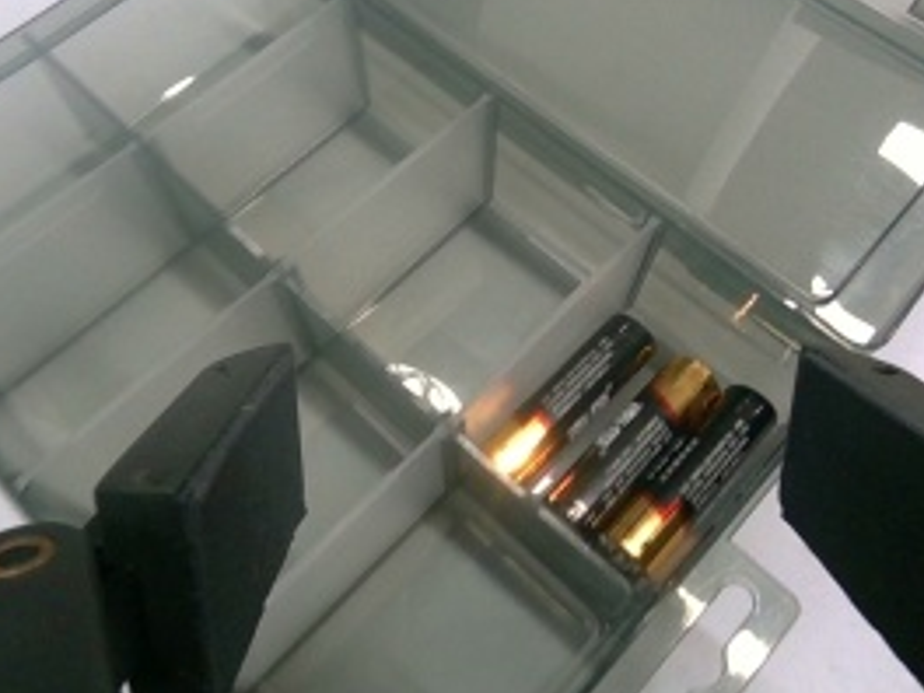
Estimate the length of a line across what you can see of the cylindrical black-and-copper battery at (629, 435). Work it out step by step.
Real span ≈ 1.2 cm
Edge pixels: (615, 421), (655, 461)
Span in the image = √((655 - 615)² + (461 - 421)²) = 57 px
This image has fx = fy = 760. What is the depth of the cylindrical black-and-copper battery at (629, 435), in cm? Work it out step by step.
Distance from the camera = focal length · real span / span in the image = 760 · 1.2 / 57 = 16.0 cm
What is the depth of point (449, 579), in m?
0.170
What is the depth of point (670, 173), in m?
0.213
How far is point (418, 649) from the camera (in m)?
0.164
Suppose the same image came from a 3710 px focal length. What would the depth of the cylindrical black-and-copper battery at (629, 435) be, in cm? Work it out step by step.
Distance from the camera = focal length · real span / span in the image = 3710 · 1.2 / 57 = 78.1 cm
